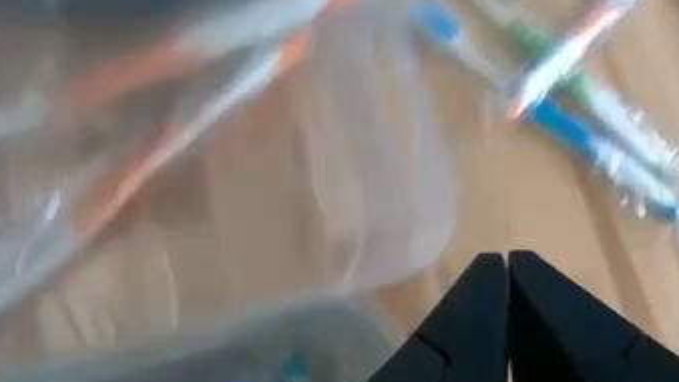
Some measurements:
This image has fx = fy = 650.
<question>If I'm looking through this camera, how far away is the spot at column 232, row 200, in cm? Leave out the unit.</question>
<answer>28.3</answer>
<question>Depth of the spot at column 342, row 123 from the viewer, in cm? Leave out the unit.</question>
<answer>30.4</answer>
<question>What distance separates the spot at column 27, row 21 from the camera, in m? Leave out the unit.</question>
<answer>0.279</answer>
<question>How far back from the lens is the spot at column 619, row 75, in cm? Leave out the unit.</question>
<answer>34.9</answer>
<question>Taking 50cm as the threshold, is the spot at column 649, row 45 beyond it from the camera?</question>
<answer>no</answer>
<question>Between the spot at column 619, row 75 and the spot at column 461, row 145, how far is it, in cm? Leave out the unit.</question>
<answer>11.5</answer>
